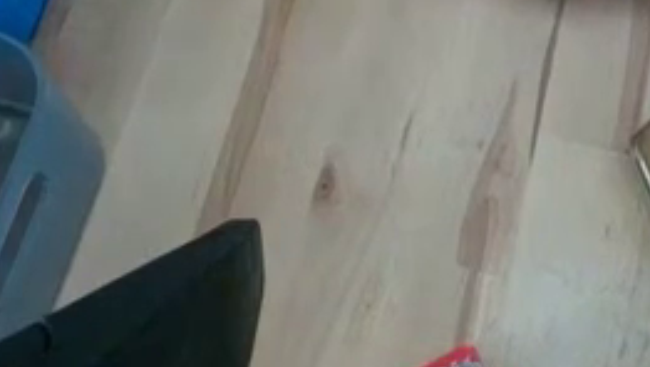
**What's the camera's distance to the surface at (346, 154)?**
348 mm.

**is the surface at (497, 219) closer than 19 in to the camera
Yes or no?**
Yes.

